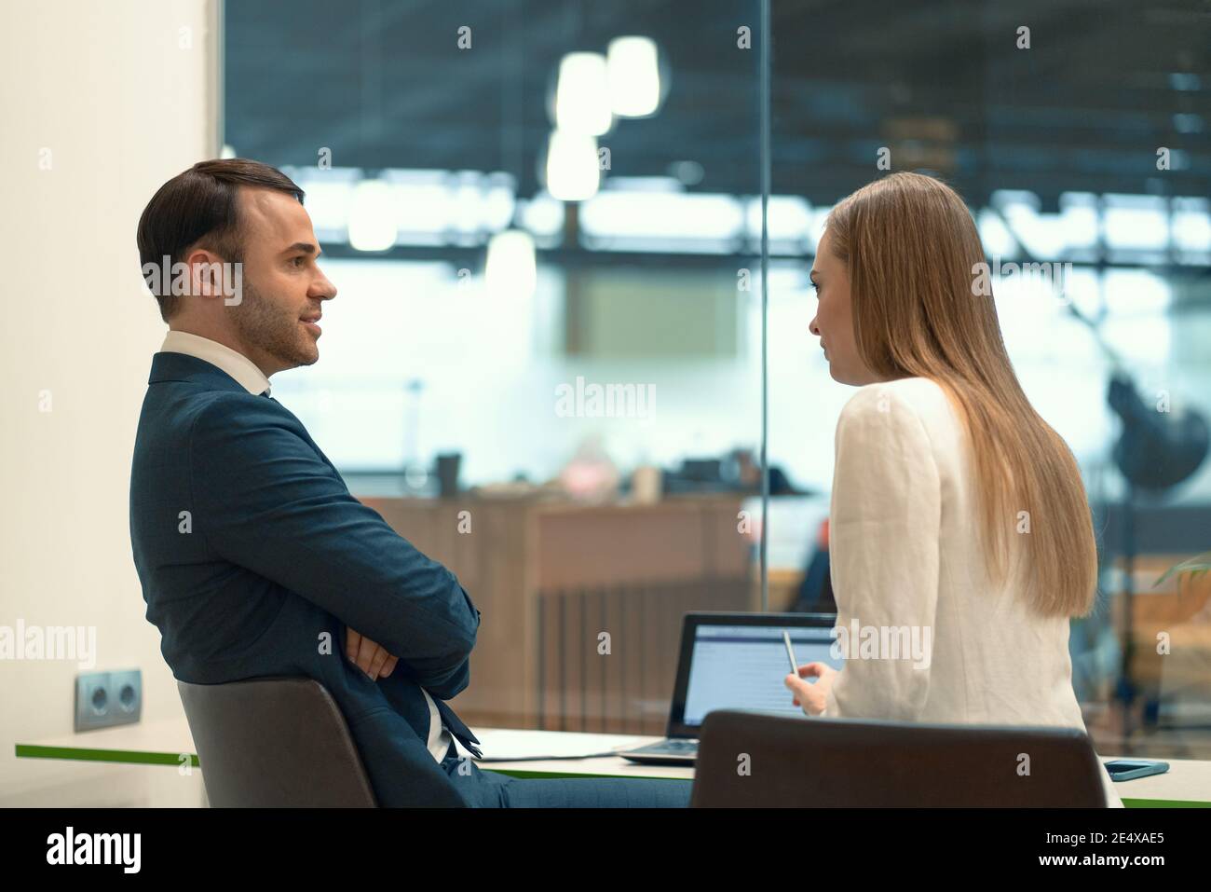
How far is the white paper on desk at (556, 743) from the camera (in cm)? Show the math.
Edge pixels: (479, 737), (654, 737)
True size ≈ 18.7 cm
Size in the image = 654 − 479 = 175 px
Focal length ≈ 4300 px
Distance from the camera = focal length × true size / size in the image = 4300 × 18.7 / 175 = 459.5 cm
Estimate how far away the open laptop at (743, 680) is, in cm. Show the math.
Edge pixels: (621, 756), (834, 619)
True size ≈ 27.1 cm
Size in the image = √((834 − 621)² + (756 − 619)²) = 253 px
Distance from the camera = focal length × true size / size in the image = 4300 × 27.1 / 253 = 460.6 cm
